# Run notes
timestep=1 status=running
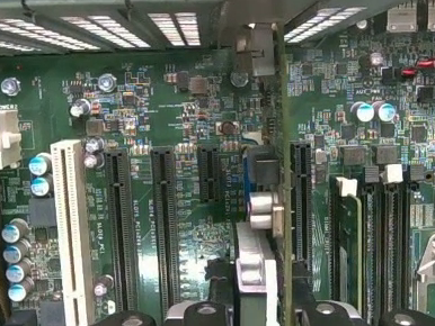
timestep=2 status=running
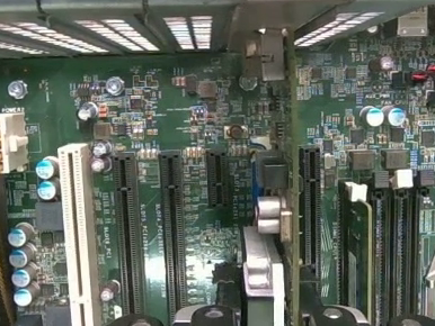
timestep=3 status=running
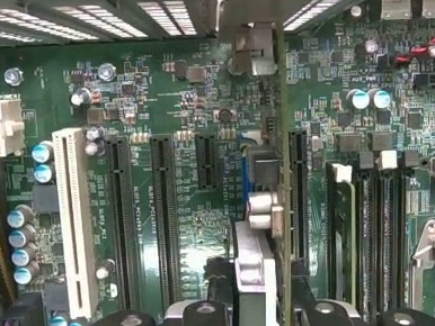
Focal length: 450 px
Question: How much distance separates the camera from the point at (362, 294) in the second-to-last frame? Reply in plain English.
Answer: The point at (362, 294) in the second-to-last frame lies at roughly 0.193 m from the camera.

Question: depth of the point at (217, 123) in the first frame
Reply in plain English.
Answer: The z-distance from the camera to the point at (217, 123) in the first frame is 0.201 m.

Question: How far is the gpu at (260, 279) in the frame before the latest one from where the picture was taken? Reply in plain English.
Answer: Measured from the camera, the gpu at (260, 279) in the frame before the latest one is 0.130 m away.

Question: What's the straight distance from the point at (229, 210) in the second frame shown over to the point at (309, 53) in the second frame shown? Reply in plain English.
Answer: A string stretched from the point at (229, 210) in the second frame shown to the point at (309, 53) in the second frame shown would measure 0.080 m.

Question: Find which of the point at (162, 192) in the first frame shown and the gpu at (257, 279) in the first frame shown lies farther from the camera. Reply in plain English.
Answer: Given the point at (162, 192) in the first frame shown and the gpu at (257, 279) in the first frame shown, the farther one from the lens is the point at (162, 192) in the first frame shown.

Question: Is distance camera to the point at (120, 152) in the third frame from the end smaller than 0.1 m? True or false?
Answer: false

